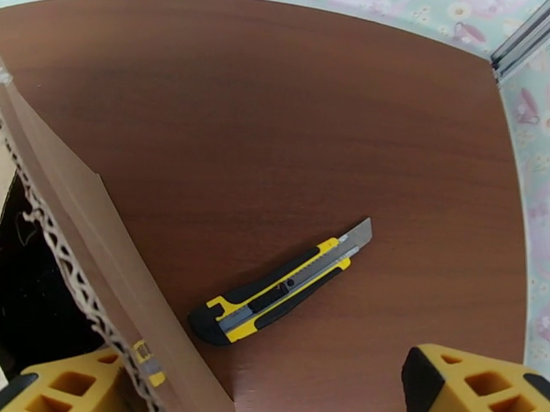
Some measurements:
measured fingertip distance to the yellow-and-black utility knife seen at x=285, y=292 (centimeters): 18.8
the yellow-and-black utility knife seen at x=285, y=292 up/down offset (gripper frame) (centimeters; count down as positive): 11.7
